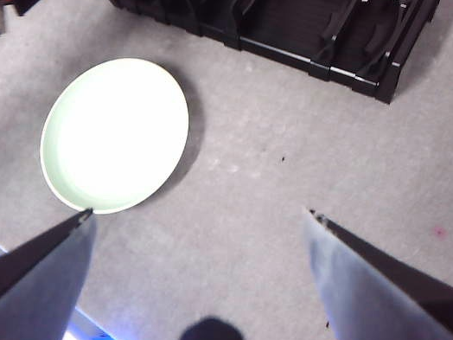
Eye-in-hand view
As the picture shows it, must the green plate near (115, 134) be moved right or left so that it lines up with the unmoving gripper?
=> right
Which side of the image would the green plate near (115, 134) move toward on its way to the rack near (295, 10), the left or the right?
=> right
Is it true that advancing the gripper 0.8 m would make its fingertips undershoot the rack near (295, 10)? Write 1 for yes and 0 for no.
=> 0
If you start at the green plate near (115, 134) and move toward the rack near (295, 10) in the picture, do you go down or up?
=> up
